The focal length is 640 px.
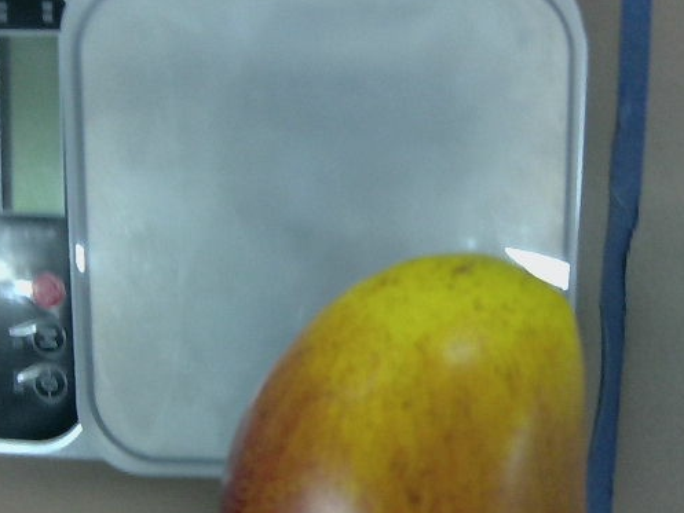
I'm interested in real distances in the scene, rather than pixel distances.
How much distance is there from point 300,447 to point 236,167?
9.6cm

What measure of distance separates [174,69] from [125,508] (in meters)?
0.155

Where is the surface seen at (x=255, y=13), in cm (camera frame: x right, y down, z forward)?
(-2.4, -6.8, 18.2)

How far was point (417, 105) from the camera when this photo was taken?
18.2cm

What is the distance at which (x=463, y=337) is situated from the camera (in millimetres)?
121

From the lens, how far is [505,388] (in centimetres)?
11.8

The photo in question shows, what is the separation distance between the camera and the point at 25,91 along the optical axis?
0.197 m

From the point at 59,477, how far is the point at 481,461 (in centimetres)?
17.8

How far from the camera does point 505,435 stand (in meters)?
0.114

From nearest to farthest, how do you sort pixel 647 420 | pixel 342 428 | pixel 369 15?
pixel 342 428 < pixel 369 15 < pixel 647 420

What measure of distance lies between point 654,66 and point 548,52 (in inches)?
2.36

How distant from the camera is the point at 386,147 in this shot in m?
0.183

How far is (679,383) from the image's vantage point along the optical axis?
0.731ft

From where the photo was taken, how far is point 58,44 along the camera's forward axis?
19.7 cm

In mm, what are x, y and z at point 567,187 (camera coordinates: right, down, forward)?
(64, -19, 183)

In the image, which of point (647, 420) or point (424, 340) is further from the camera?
point (647, 420)

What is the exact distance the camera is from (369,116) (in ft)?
0.599

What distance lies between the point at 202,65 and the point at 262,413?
106mm

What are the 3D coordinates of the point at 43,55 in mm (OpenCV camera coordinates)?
(-92, -62, 197)

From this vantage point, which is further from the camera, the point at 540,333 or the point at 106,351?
the point at 106,351

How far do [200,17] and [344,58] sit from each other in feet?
0.139

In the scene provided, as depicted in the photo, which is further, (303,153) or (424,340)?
(303,153)

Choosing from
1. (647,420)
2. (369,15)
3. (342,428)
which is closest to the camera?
(342,428)
